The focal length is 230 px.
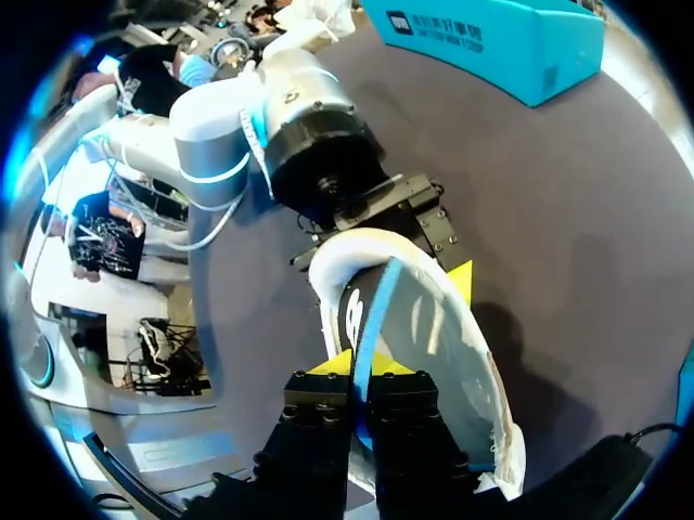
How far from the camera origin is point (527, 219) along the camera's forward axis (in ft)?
0.539

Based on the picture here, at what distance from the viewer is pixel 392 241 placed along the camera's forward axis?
0.101 m

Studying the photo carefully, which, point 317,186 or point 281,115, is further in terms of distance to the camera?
point 281,115

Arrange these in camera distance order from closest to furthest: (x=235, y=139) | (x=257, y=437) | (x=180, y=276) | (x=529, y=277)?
(x=529, y=277) < (x=235, y=139) < (x=257, y=437) < (x=180, y=276)

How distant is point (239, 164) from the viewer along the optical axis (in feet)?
0.769

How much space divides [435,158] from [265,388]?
342mm

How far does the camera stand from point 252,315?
27.9cm

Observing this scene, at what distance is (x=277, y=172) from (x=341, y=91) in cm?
14.1

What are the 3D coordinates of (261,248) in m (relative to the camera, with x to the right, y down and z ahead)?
(-0.141, -0.025, 0.297)

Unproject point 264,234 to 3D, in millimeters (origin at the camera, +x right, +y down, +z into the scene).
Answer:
(-140, -45, 302)

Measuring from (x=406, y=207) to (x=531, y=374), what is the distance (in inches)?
6.88

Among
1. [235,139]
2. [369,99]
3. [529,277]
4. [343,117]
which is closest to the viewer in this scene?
[343,117]

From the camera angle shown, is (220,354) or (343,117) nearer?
(343,117)

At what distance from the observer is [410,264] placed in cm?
10.3

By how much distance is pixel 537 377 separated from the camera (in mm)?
133

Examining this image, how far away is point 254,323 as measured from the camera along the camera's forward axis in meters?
0.275

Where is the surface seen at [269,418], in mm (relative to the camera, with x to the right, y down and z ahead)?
(-123, 202, 235)

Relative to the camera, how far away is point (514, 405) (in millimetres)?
136

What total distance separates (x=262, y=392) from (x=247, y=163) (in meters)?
0.307

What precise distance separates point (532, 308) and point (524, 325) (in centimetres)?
1.6

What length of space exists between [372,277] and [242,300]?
0.875 ft

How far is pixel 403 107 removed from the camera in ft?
0.814

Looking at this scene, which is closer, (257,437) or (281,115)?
(281,115)
